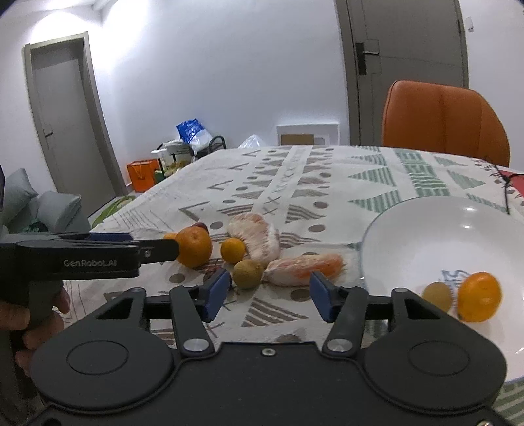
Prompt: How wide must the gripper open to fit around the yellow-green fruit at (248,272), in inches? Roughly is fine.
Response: 1 inch

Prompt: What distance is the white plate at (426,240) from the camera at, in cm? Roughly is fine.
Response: 20 centimetres

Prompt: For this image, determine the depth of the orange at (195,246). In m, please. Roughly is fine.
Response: 0.23 metres

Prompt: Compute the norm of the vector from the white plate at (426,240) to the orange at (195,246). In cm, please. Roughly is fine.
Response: 23 centimetres

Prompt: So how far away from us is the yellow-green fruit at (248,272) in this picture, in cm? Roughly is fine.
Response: 20 centimetres

